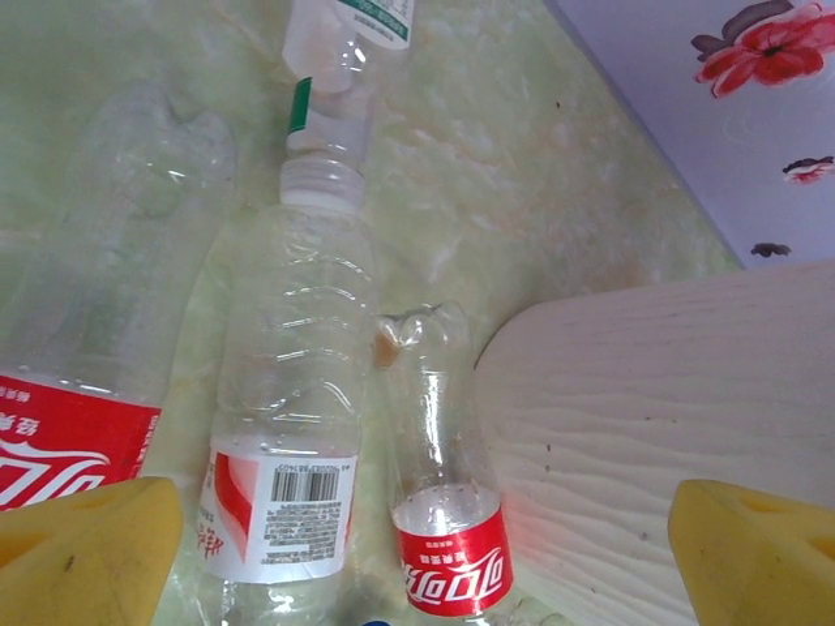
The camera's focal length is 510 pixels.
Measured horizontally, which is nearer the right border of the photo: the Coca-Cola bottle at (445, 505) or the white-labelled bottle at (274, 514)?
the Coca-Cola bottle
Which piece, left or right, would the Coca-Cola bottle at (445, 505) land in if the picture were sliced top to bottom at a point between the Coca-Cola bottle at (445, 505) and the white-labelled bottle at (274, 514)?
right
